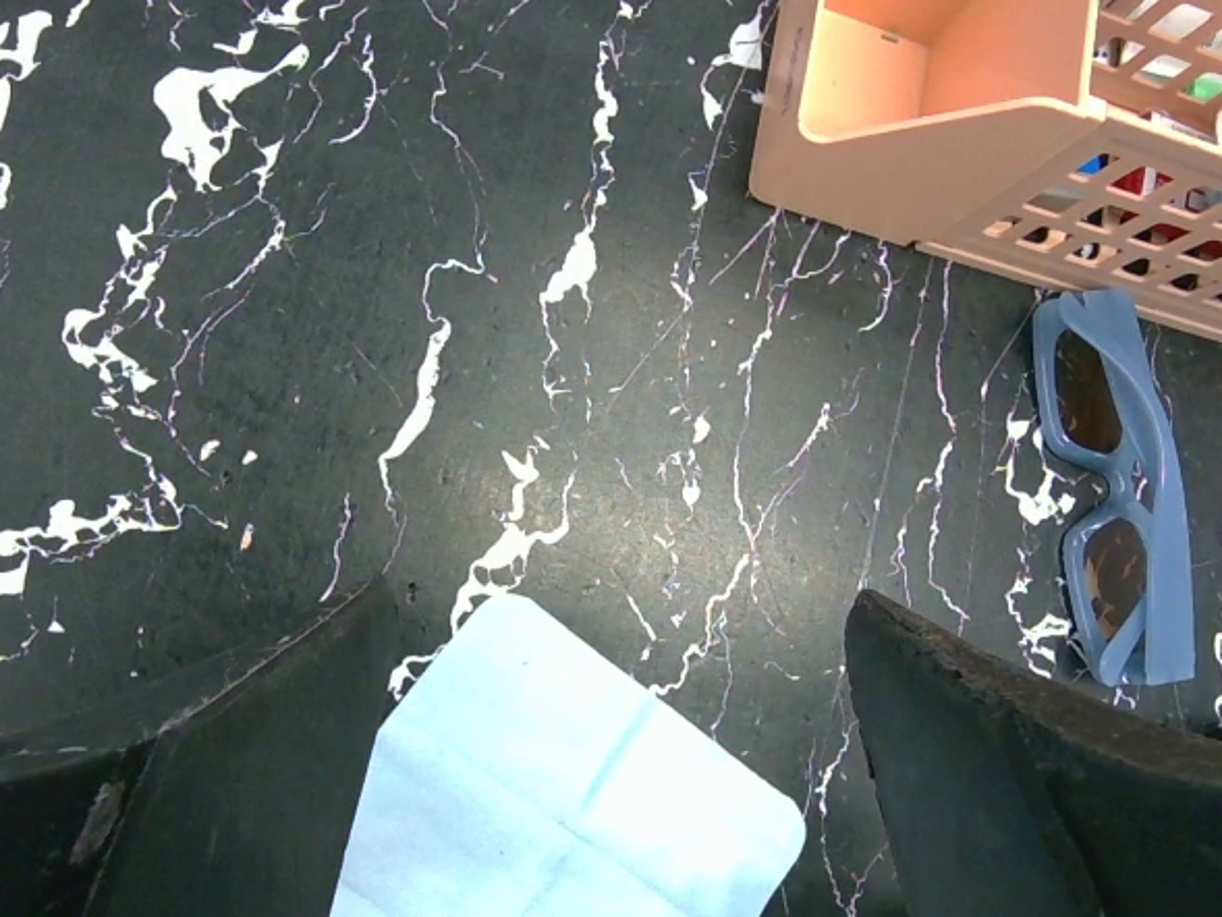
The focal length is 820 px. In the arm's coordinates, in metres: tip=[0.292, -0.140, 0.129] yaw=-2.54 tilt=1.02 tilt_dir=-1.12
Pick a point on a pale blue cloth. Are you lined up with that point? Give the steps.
Pale blue cloth: pixel (554, 839)
Spot straight below the gripper: (537, 606)
Error right in the picture ≈ 0.007 m
Error up in the picture ≈ -0.071 m
Picture right, in the arm's axes = (cos(yaw), sin(yaw)) = (cos(-2.54), sin(-2.54)) = (-0.824, -0.566)
Picture up, in the arm's axes = (-sin(yaw), cos(yaw)) = (0.566, -0.824)
Move = error right × picture right + error up × picture up = 0.007 × (-0.824, -0.566) + (-0.071) × (0.566, -0.824) = (-0.046, 0.055) m
Target = tip + move = (0.292, -0.140) + (-0.046, 0.055) = (0.246, -0.085) m
Length of the move = √((-0.046)² + 0.055²) = 0.072 m
Lined up (within 0.02 m)? 0.072 ≥ 0.02, so no
